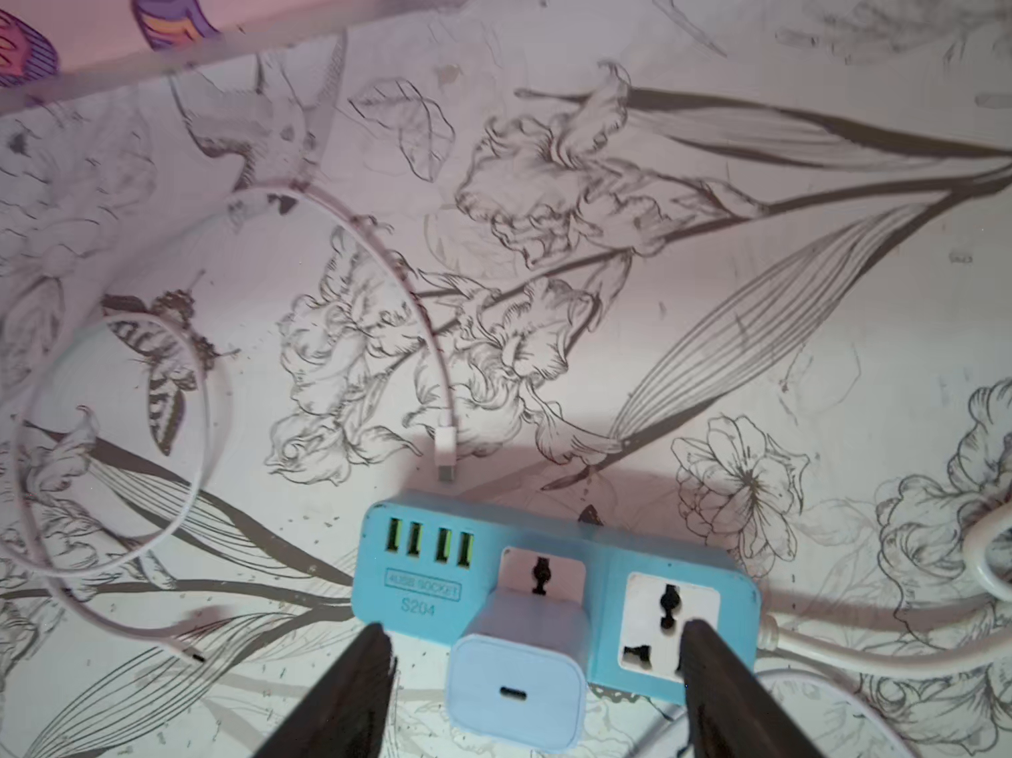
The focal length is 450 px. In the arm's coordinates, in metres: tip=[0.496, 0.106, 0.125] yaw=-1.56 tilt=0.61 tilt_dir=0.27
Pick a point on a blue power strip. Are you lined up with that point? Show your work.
Blue power strip: at (435, 541)
Spot straight below the gripper: (573, 561)
Gap right in the image ≈ -0.056 m
Gap up in the image ≈ 0.005 m
Image right, in the arm's axes = (cos(yaw), sin(yaw)) = (cos(-1.56), sin(-1.56)) = (0.011, -1.000)
Image up, in the arm's axes = (-sin(yaw), cos(yaw)) = (1.000, 0.011)
Move = gap right × image right + gap up × image up = -0.056 × (0.011, -1.000) + 0.005 × (1.000, 0.011) = (0.004, 0.056) m
Goal = tip + move = (0.496, 0.106) + (0.004, 0.056) = (0.500, 0.162) m
Length of the move = √(0.004² + 0.056²) = 0.056 m
Lined up (within 0.02 m)? 0.056 ≥ 0.02, so no
